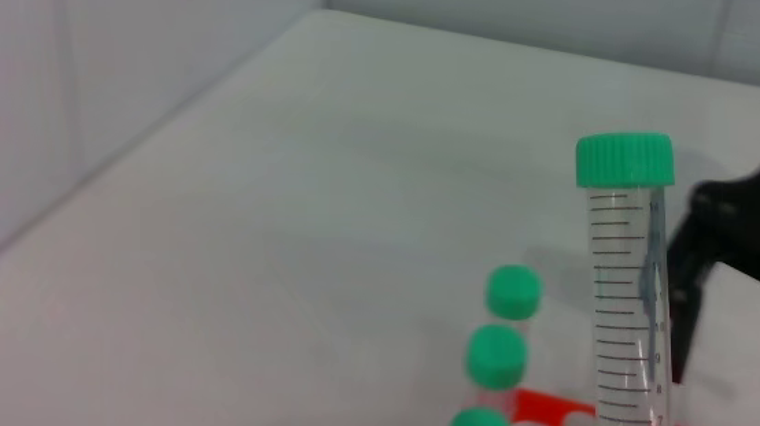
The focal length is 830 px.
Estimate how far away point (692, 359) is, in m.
0.459
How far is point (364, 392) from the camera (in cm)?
41.7
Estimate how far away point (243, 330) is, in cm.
44.5
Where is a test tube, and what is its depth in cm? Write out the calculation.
Location: (495, 363)
Opposite edges: (465, 363), (522, 376)
Size in pixels = √((522 − 465)² + (376 − 363)²) = 58 px
Actual size ≈ 2.0 cm
Depth = focal length × actual size / size in pixels = 830 × 2.0 / 58 = 28.6 cm
